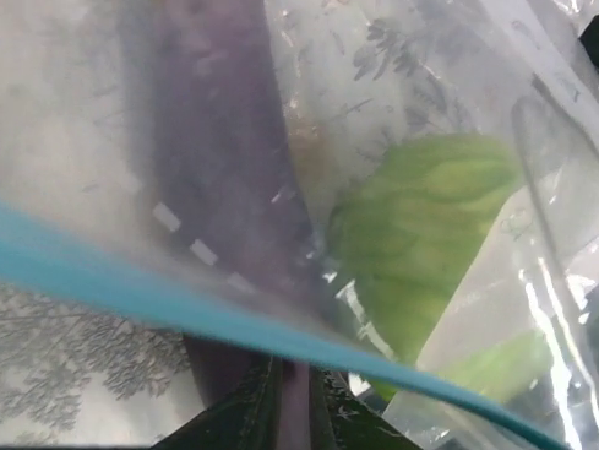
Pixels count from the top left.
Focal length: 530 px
<question>Sliding the eggplant at pixel (226,183) straight sideways in the image until it meets the zipper at pixel (23,261), which direction would it travel: right or left?</question>
<answer>left</answer>
<question>Hit the zipper at pixel (23,261) from its right side, as seen in the image: would it move toward the picture's middle?</question>
<answer>no</answer>
<question>Suppose the robot picks up the eggplant at pixel (226,183), then the cabbage at pixel (417,233). Which way does its hand move between the picks, right or left?</question>
<answer>right</answer>
